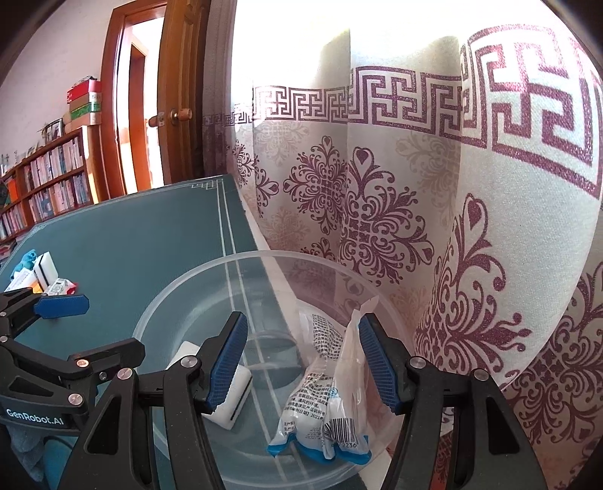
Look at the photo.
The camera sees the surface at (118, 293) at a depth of 22.7 centimeters.
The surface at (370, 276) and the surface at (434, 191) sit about 10.7 centimeters from each other.
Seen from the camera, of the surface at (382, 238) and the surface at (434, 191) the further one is the surface at (382, 238).
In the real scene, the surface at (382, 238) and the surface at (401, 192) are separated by 4.7 centimeters, point to point.
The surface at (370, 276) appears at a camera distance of 22.6 centimeters.
